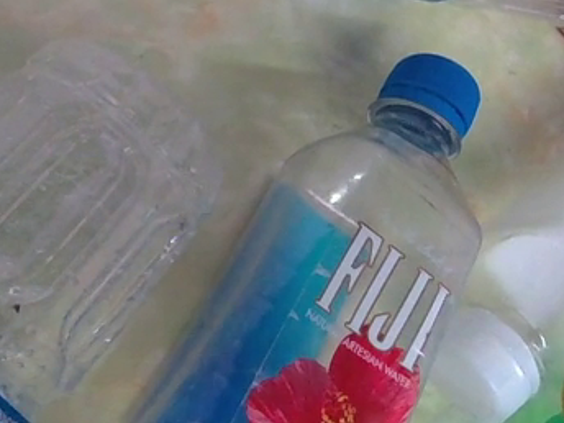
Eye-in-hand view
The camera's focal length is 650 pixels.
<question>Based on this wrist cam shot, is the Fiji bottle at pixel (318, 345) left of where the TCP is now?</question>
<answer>No</answer>
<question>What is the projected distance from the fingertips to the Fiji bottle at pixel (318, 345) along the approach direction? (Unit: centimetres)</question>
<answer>Around 4.1cm forward.</answer>
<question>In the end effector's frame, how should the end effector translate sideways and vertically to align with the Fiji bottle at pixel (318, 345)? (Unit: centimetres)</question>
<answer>You'd move 1.8cm right and 4.7cm down.</answer>
